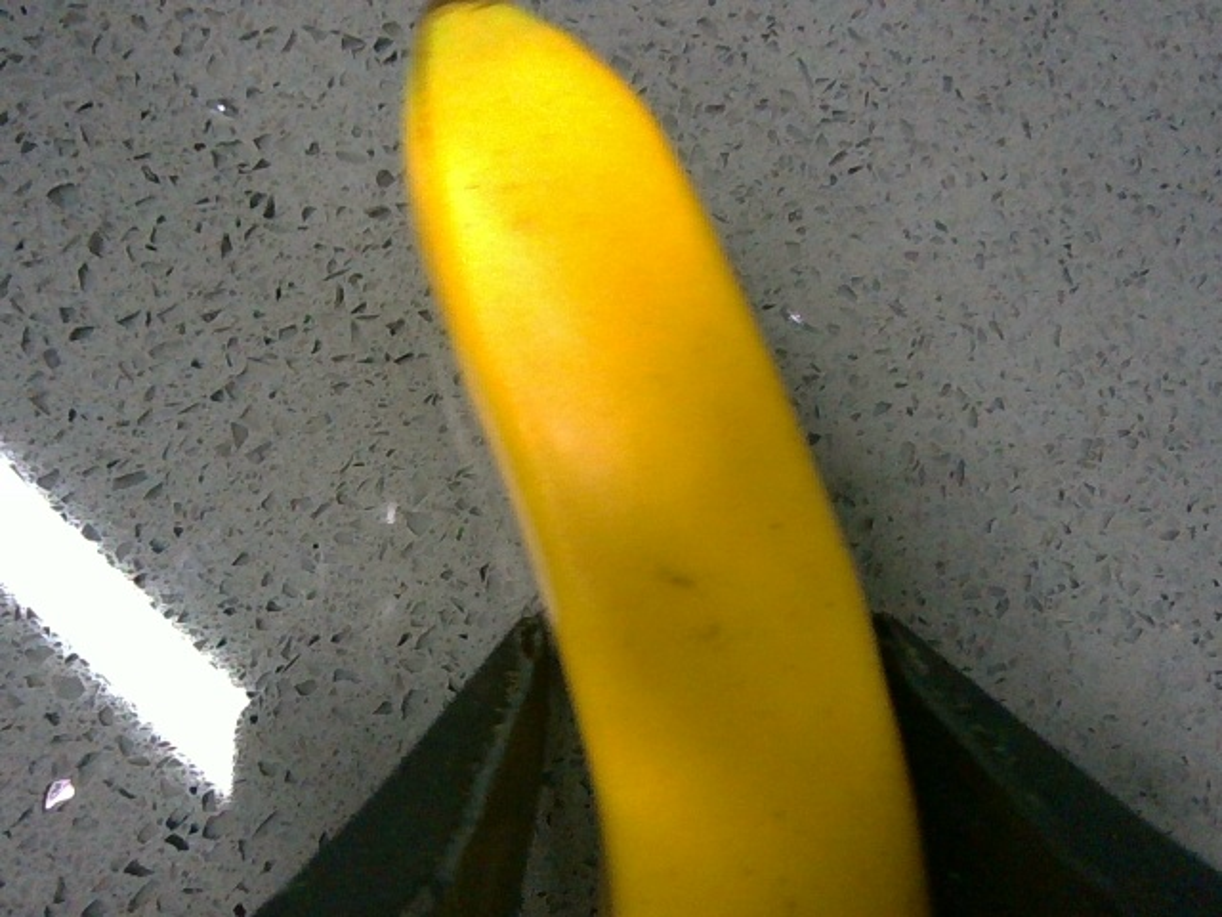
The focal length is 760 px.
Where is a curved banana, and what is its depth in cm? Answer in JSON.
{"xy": [694, 568], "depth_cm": 7.4}
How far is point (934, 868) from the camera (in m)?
0.08
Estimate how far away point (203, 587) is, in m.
0.10
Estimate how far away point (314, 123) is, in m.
0.11
